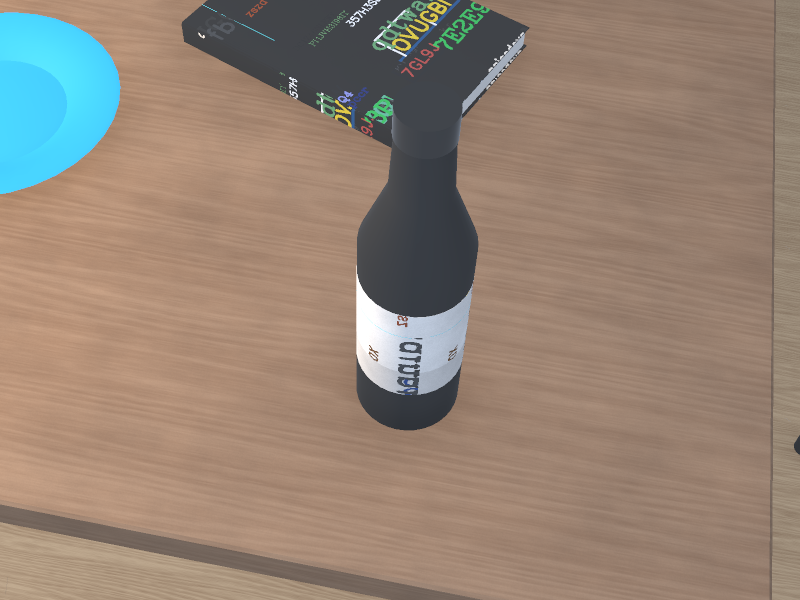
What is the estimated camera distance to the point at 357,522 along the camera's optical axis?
2.081 feet

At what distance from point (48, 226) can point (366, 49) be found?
0.829 feet

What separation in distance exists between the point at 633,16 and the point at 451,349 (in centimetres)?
39.0

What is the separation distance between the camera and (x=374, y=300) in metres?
0.577

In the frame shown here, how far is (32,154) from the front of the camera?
0.773 metres

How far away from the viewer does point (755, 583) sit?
622 mm

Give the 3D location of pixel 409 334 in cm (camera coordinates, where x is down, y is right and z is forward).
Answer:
(1.7, 0.5, 58.7)

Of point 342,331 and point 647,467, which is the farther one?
point 342,331

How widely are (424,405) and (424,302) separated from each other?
0.331 ft

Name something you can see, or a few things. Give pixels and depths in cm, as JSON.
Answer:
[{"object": "book", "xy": [359, 50], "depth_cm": 82.3}]

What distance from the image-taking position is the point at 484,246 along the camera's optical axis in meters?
0.748

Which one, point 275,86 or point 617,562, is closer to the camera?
point 617,562

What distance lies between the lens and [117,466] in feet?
2.129

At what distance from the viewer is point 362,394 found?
0.665 m

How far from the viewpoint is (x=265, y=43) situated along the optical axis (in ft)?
2.703

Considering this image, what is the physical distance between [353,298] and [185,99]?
0.681 ft

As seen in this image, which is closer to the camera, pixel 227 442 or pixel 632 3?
pixel 227 442

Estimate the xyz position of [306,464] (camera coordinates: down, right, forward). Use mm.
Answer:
(92, -53, 654)
